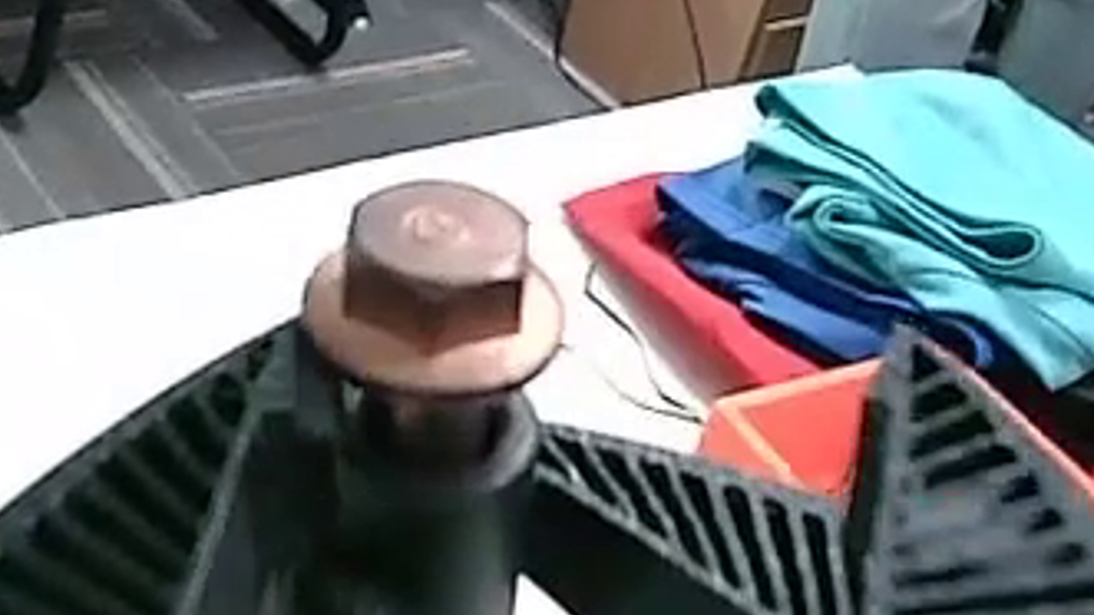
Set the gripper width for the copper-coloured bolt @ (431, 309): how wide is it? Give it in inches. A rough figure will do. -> 1 inch.
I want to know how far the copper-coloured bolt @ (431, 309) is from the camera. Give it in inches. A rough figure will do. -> 5 inches.
